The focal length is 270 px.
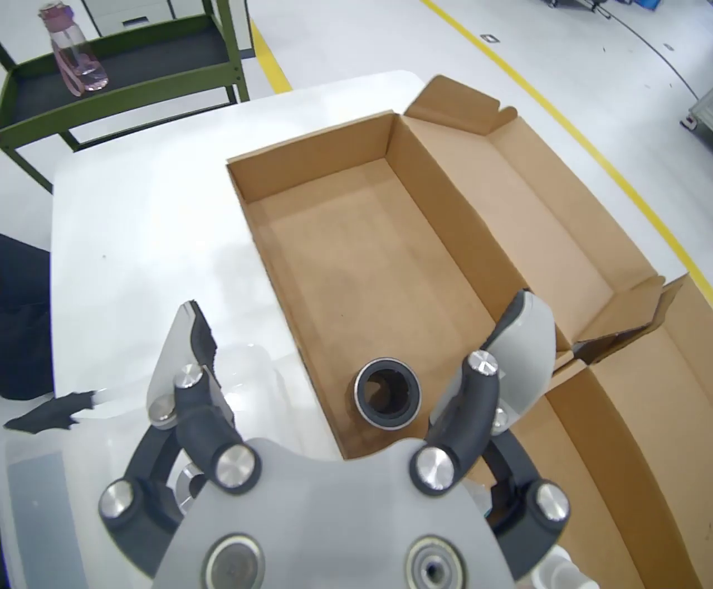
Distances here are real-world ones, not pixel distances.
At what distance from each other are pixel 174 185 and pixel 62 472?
337 mm

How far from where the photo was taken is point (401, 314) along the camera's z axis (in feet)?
0.947

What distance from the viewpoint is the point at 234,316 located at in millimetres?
289

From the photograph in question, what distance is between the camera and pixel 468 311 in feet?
0.955

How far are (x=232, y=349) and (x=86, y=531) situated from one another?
202 mm

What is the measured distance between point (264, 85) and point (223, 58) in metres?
0.772

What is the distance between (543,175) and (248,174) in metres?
0.417

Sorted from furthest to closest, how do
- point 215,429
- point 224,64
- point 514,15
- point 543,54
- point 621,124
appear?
point 514,15, point 543,54, point 621,124, point 224,64, point 215,429

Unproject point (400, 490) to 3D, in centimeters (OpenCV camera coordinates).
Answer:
(1.2, 4.4, 5.4)

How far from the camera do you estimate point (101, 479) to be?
227 millimetres

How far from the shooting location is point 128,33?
74.0 centimetres

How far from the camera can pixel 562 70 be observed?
164.8 cm

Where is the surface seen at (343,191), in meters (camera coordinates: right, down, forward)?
(-0.003, -0.119, 0.348)

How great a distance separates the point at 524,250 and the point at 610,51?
3.124 metres

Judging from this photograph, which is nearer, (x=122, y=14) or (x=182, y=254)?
(x=182, y=254)

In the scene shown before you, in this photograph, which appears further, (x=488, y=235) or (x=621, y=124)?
(x=621, y=124)

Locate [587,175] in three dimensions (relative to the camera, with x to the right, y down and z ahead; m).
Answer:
(1.242, -0.544, 1.271)

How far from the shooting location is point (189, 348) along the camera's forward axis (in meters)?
0.093

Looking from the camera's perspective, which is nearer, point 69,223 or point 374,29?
point 69,223

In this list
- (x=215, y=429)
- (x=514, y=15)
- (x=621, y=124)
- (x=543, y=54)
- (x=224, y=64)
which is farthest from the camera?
(x=514, y=15)

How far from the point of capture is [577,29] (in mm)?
1954

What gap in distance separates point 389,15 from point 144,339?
8.230 feet

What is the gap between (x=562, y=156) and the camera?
131.3cm
